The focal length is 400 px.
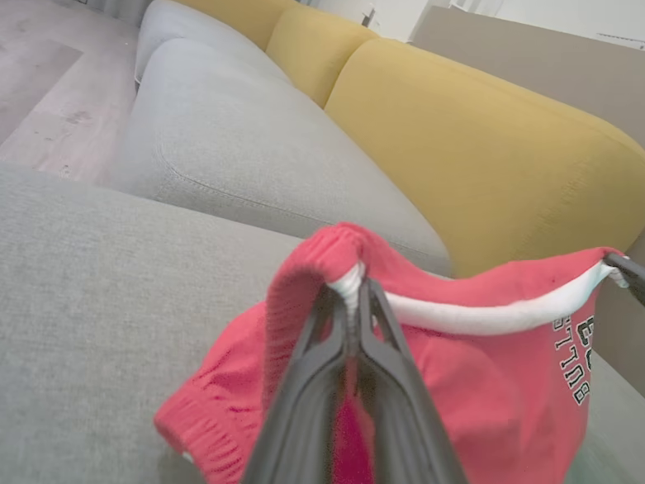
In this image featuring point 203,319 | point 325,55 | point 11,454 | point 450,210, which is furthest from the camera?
point 325,55

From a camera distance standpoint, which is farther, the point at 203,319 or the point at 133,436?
the point at 203,319

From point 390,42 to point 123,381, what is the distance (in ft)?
4.911

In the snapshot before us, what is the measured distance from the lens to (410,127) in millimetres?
1081

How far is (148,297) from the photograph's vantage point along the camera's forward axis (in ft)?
0.762

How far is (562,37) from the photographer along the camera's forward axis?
3.676 feet

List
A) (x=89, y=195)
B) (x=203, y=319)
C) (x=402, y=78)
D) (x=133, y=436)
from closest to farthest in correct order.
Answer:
(x=133, y=436)
(x=203, y=319)
(x=89, y=195)
(x=402, y=78)

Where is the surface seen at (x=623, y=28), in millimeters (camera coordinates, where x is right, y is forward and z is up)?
(960, 1220, 685)

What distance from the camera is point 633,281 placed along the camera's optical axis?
267 millimetres

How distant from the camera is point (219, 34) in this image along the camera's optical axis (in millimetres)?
1749

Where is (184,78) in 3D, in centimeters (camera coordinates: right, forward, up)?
(-28.4, 86.9, 33.8)

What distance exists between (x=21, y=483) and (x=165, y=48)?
1.329 m

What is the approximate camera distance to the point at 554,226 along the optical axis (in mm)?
698

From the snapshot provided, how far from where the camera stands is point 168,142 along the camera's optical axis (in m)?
0.576

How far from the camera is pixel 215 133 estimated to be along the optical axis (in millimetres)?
633

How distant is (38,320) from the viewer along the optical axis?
0.623 ft

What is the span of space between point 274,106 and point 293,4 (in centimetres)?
191.7

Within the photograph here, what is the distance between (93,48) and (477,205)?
2.093 m

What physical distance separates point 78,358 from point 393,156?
3.350 feet

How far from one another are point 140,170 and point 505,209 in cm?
62.0

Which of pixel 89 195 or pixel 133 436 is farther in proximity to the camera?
pixel 89 195

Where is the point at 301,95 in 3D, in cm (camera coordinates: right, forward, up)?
(-6.4, 133.8, 47.5)
